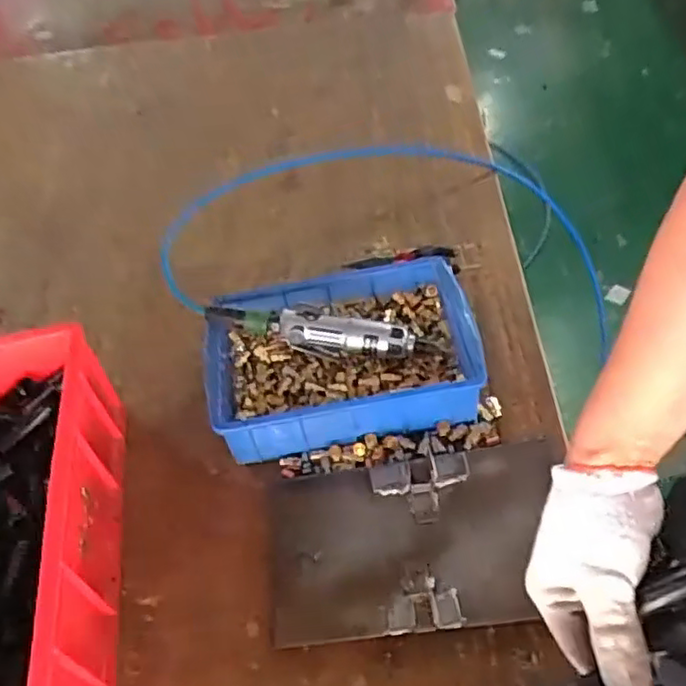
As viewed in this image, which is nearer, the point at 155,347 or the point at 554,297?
the point at 155,347

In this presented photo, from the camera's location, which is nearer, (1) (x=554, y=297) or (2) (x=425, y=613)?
(2) (x=425, y=613)

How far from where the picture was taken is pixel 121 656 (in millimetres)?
608

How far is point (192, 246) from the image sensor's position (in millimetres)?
1039

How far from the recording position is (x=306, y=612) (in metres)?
0.606

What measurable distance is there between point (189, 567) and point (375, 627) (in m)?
0.201

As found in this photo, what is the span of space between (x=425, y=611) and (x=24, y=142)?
1255 mm

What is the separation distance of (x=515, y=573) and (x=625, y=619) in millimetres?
219

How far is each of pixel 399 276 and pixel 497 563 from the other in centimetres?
35.7

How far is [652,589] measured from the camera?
39.8cm

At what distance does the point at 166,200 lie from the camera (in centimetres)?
135.0

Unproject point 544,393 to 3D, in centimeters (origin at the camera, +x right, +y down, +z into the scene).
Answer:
(23.1, 5.8, 75.5)

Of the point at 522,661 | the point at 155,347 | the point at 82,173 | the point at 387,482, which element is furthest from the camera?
the point at 82,173

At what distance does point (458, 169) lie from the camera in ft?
3.463

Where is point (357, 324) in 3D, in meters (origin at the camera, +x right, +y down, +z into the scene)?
(0.016, -0.021, 0.737)

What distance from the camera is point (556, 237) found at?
75.35 inches

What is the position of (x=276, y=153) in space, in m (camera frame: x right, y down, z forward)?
(-0.128, -0.363, 1.272)

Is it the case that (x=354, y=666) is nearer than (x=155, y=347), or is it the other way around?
(x=354, y=666)

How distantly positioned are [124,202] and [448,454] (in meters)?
0.999

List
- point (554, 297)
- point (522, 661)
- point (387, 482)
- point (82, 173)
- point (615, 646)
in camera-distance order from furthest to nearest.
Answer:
1. point (554, 297)
2. point (82, 173)
3. point (387, 482)
4. point (522, 661)
5. point (615, 646)

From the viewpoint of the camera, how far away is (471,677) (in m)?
0.559

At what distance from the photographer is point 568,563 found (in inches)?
16.68

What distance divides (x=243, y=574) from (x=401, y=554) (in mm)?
158
